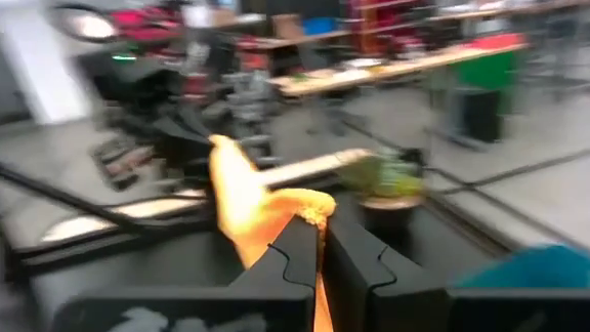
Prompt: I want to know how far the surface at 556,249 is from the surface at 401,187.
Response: 19.1 centimeters

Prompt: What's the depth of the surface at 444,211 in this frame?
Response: 54.2 centimeters

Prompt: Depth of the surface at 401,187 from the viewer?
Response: 49.4 centimeters

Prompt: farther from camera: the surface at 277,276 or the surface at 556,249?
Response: the surface at 556,249

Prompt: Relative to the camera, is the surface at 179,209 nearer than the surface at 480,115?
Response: yep

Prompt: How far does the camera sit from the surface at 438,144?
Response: 278.6 centimeters

